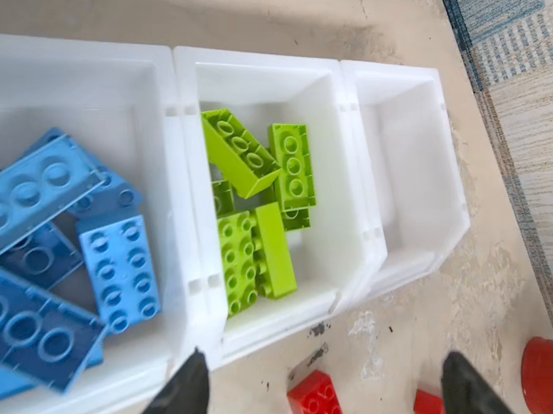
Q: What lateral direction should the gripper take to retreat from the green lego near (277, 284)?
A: right
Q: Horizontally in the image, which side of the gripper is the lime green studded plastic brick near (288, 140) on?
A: left
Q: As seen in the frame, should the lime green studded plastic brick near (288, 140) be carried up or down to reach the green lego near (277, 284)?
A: down
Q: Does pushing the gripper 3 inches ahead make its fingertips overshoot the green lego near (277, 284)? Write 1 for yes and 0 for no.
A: 0
